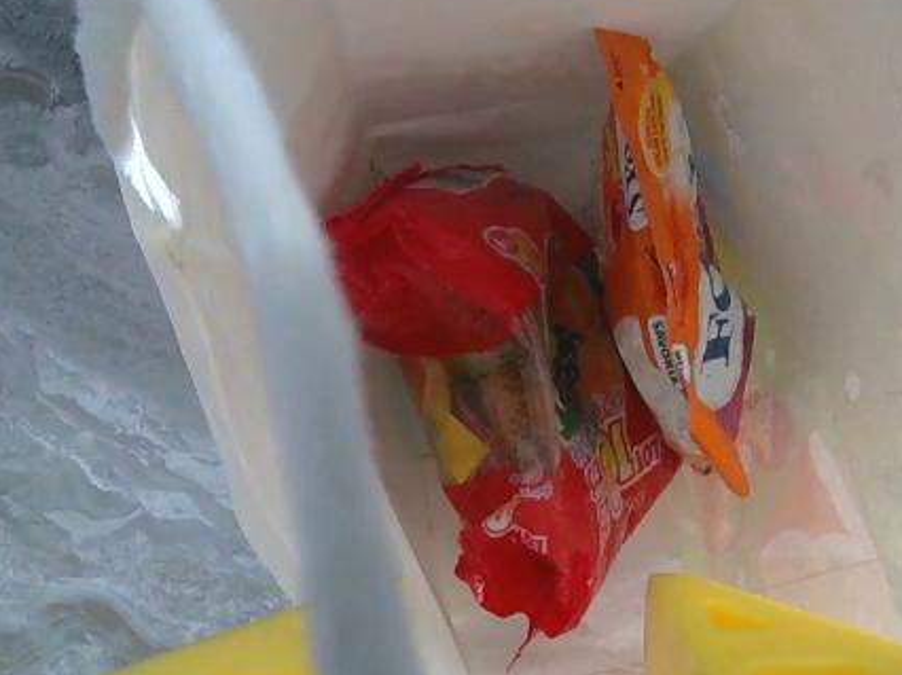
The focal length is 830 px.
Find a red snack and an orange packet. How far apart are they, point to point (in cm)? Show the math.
Red snack: at (468, 274), depth ≈ 25.4 cm
Orange packet: at (680, 322), depth ≈ 24.0 cm
Gap across the image ≈ 6.3 cm
Depth gap = 25.4 − 24.0 = 1.4 cm
Straight-line distance = √(gap across the image² + depth gap²) = √(6.3² + 1.4²) = 6.5 cm
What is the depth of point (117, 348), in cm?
35.1
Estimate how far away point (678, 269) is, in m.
0.239
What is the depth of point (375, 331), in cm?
28.9
